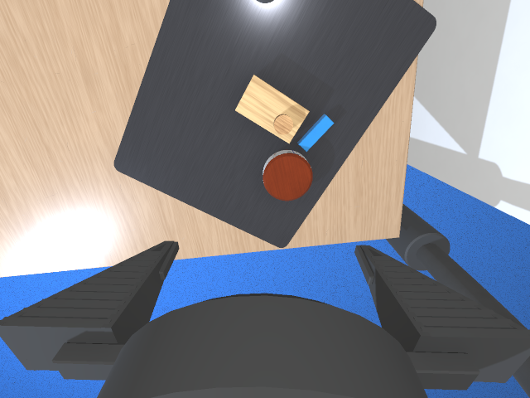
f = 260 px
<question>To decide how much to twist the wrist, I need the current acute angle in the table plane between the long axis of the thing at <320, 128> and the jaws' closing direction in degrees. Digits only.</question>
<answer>49</answer>
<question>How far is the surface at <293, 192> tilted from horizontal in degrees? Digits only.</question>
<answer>1</answer>
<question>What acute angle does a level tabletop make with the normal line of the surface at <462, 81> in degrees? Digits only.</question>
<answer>0</answer>
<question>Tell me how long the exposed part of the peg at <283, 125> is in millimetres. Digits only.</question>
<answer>15</answer>
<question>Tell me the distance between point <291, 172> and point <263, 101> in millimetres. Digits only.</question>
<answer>121</answer>
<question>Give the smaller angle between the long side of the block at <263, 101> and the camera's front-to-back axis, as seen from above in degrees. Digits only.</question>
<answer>57</answer>
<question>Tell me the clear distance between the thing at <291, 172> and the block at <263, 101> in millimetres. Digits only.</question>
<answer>16</answer>
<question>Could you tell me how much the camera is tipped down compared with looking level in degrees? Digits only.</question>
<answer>68</answer>
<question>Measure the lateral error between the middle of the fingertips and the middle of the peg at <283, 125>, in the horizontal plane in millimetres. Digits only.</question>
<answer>38</answer>
